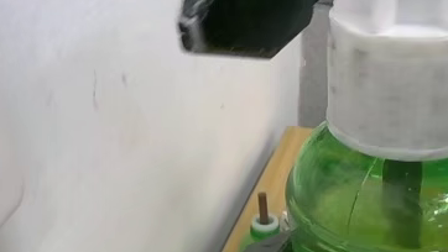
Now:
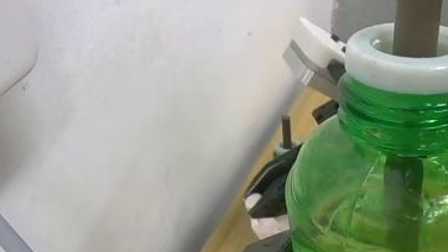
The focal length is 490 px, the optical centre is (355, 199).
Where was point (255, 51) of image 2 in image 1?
[227, 122]
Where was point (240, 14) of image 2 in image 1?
[213, 91]
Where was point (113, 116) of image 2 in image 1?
[91, 215]
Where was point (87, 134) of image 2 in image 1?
[66, 238]
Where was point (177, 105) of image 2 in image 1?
[153, 190]
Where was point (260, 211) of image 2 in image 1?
out of view
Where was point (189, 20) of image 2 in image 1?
[164, 107]
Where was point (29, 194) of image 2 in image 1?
out of view
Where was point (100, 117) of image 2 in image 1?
[79, 219]
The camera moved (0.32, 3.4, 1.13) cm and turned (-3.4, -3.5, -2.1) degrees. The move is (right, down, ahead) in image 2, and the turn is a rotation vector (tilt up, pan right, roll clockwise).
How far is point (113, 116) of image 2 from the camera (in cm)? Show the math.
In image 1: (91, 215)
Lens distortion: small
With the camera's turn undone = (91, 215) rotated by (3.4, 3.5, 2.1) degrees = (128, 177)
Disparity in y = 177 - 116 = 61 px
Pixels from centre = 177 - 199 = -22 px
Depth = (focal length * move down - pixels from centre * move ahead) / disparity = (490 * 3.4 - (-22) * 1.13) / 61 = (1666 - (-24.86)) / 61 = 1690.86 / 61 = 27.7 cm
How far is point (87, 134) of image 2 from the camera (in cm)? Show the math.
In image 1: (66, 238)
Lens distortion: small
With the camera's turn undone = (66, 238) rotated by (3.4, 3.5, 2.1) degrees = (105, 198)
Disparity in y = 198 - 134 = 64 px
Pixels from centre = 198 - 199 = -1 px
Depth = (focal length * move down - pixels from centre * move ahead) / disparity = (490 * 3.4 - (-1) * 1.13) / 64 = (1666 - (-1.13)) / 64 = 1667.13 / 64 = 26.0 cm
